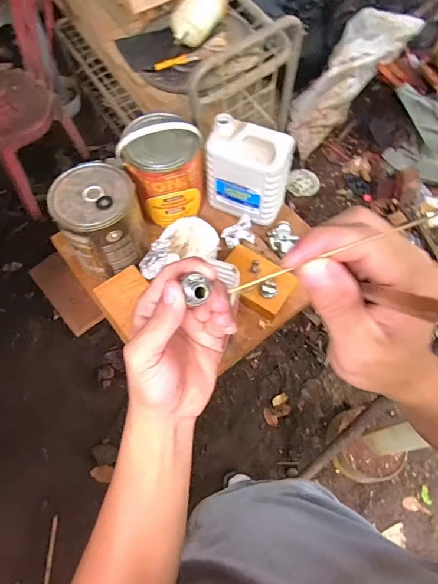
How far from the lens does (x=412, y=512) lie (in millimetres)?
1440

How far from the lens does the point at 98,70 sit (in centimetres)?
190.8

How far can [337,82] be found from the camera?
6.189 ft

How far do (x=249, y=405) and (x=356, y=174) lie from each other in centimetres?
132.6

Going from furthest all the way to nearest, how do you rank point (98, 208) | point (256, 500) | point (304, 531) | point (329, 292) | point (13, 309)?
point (13, 309) > point (98, 208) > point (256, 500) > point (304, 531) > point (329, 292)

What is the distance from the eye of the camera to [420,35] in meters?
1.919

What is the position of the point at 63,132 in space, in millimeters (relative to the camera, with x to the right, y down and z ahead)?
(-774, -795, 1932)

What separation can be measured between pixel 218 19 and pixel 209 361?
1034mm

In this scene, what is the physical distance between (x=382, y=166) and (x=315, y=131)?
0.412 metres

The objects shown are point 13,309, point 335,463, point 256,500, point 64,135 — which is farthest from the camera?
point 64,135

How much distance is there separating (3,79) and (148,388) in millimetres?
2113

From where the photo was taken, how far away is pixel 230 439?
1536mm

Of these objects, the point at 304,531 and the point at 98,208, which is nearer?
the point at 304,531

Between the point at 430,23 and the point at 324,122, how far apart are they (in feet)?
2.166

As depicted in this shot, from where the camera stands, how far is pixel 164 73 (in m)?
0.980

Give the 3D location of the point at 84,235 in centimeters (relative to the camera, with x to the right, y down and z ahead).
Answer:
(-26.0, -10.9, 75.3)

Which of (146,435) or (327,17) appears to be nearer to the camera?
(146,435)

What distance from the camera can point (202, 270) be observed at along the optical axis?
256 mm

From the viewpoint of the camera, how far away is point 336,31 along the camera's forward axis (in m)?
2.031

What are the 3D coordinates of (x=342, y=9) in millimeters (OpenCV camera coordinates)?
(621, -1425, 1959)

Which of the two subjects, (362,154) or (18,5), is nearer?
(18,5)

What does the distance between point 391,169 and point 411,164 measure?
9.6 cm

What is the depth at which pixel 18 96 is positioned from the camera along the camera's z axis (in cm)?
187.5
